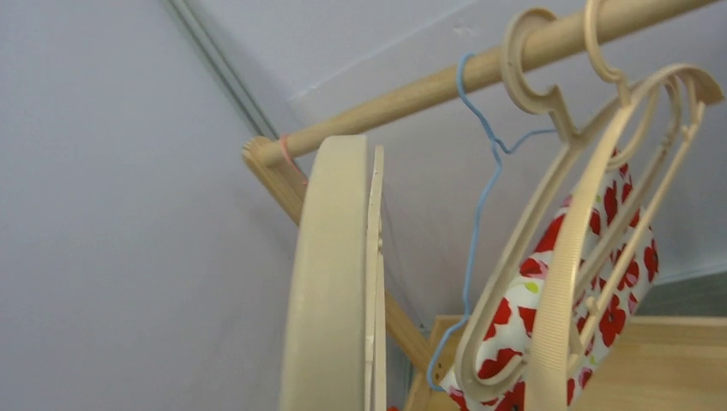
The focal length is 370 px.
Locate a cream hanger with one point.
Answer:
[330,282]

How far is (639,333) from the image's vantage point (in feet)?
1.659

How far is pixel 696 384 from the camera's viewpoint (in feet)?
1.480

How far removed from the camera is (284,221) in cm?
54.3

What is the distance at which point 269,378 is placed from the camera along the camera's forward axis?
18.65 inches

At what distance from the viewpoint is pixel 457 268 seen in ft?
2.432
